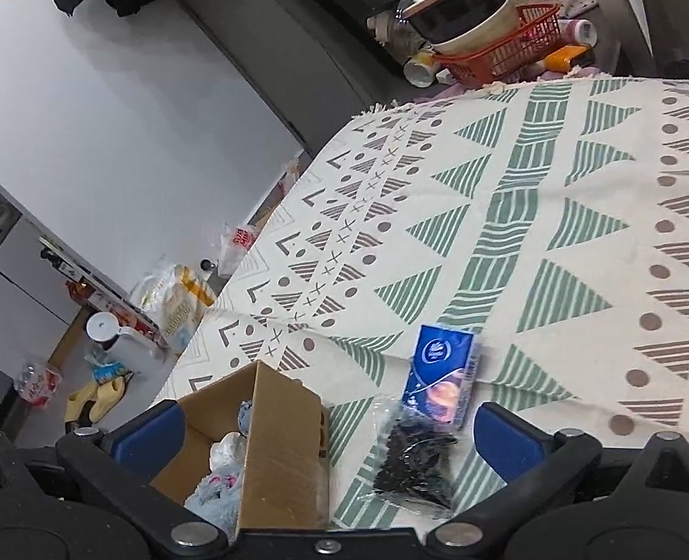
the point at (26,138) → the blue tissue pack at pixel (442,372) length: 141.8 cm
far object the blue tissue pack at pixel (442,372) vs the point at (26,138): The point at (26,138)
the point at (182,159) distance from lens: 148.8 cm
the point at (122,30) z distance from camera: 124.9 cm
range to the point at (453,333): 33.1 cm
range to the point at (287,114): 172.9 cm
